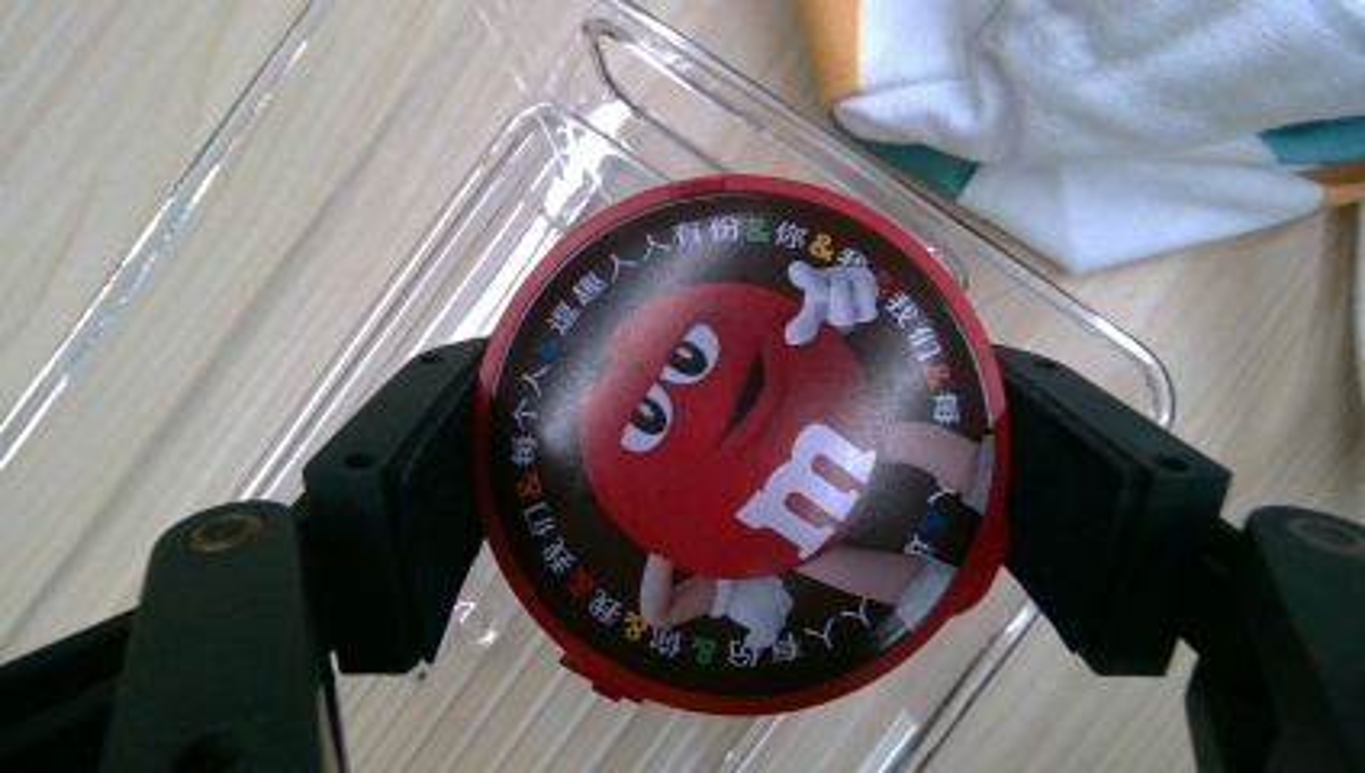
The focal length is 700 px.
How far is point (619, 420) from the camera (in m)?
0.08
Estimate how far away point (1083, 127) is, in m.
0.13
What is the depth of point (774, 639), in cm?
7.4
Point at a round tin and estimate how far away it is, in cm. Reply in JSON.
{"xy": [742, 433], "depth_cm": 7.4}
